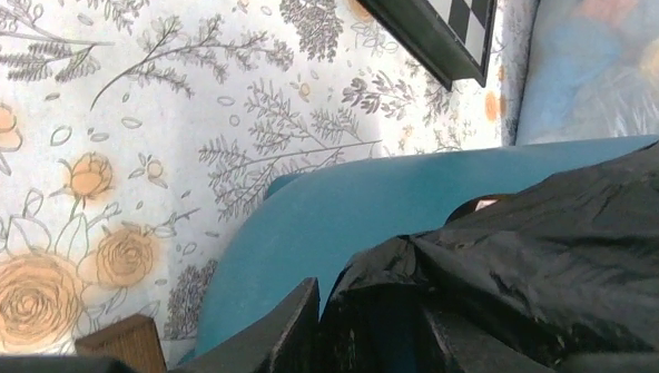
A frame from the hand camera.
Estimate the distance between the camera and the spot at column 442, row 283.
120 millimeters
What's the camera depth reading for the spot at column 282, row 165?
301 millimeters
Of the spot at column 528, row 333 and the spot at column 448, row 359, which has the smaller depth?
The spot at column 448, row 359
So which is further, the spot at column 228, row 353 or the spot at column 105, row 89?
The spot at column 105, row 89
Straight-line distance, the spot at column 528, row 333 to the spot at column 228, row 353?
68 millimeters
What distance separates the spot at column 79, row 144 from the spot at column 442, row 283?
167 millimeters
Quick one: depth of the spot at column 79, row 144?
211 millimeters
